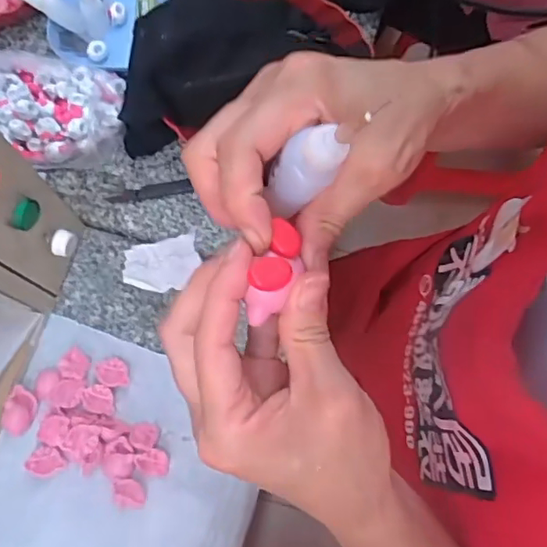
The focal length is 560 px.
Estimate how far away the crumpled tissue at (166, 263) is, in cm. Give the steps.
Opposite edges: (122, 277), (201, 259)
Actual size ≈ 8.9 cm
Apparent size = √((201 - 122)² + (277 - 259)²) = 81 px
Distance = focal length × actual size / apparent size = 560 × 8.9 / 81 = 61.5 cm
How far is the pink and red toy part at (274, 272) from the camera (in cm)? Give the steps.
Opposite edges: (296, 229), (248, 323)
Actual size ≈ 4.2 cm
Apparent size = √((296 - 248)² + (323 - 229)²) = 106 px
Distance = focal length × actual size / apparent size = 560 × 4.2 / 106 = 22.2 cm
